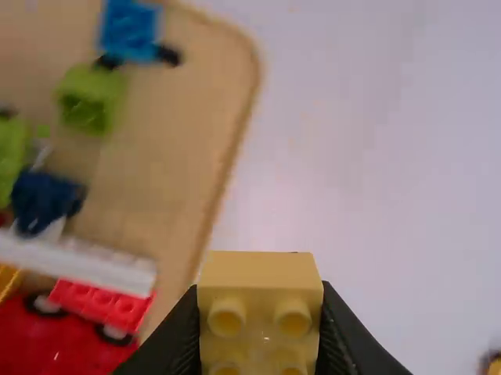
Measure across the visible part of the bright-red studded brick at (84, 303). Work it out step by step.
True size ≈ 6.4 cm
Edge pixels: (48, 297), (144, 314)
Size in pixels = √((144 - 48)² + (314 - 297)²) = 97 px
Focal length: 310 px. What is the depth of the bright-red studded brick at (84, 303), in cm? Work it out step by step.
Depth = focal length · true size / size in pixels = 310 · 6.4 / 97 = 20.5 cm
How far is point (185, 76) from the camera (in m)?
0.224
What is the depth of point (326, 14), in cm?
24.3
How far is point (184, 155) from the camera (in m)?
0.229
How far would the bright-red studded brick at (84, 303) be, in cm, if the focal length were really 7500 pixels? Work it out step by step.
Depth = focal length · true size / size in pixels = 7500 · 6.4 / 97 = 494.8 cm
